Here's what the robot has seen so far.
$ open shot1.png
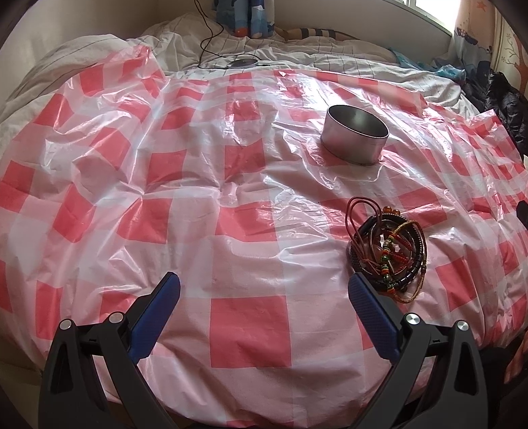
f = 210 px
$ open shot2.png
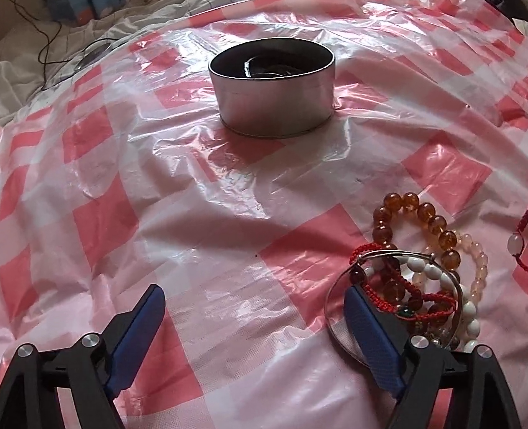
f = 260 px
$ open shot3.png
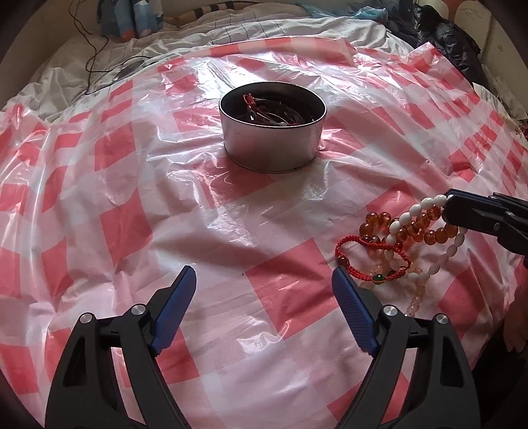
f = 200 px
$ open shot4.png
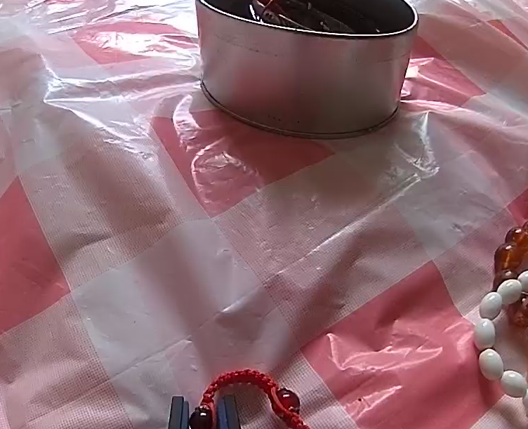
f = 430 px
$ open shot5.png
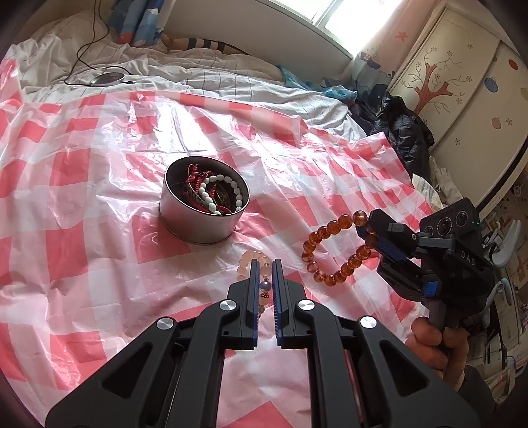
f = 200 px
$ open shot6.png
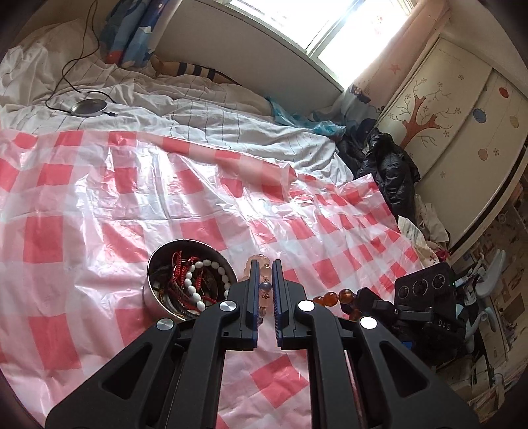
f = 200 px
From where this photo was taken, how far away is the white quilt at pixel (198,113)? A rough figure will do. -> ~556 mm
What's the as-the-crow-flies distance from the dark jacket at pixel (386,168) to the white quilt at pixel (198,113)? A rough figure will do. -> ~858 mm
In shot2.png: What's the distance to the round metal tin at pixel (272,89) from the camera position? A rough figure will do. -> ~151 mm
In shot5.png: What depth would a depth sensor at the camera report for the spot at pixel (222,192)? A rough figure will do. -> ~255 mm
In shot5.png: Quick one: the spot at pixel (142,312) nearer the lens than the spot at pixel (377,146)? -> yes
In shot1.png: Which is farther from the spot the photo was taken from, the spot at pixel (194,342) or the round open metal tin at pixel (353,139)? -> the round open metal tin at pixel (353,139)
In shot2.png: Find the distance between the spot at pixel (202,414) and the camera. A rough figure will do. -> ~81 mm
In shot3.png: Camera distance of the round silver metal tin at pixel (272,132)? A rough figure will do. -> ~142 mm
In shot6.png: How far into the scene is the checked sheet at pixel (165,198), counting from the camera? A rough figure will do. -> ~284 mm
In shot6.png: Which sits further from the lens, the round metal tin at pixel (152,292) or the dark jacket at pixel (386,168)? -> the dark jacket
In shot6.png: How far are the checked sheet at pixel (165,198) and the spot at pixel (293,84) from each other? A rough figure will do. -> ~1085 mm
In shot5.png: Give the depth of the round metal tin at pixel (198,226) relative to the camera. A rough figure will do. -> ~191 mm
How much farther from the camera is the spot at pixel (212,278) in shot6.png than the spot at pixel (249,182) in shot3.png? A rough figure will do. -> 58 mm
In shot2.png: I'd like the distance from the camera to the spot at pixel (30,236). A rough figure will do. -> ~151 mm
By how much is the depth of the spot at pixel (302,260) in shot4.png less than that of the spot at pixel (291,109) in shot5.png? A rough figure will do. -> 522 mm
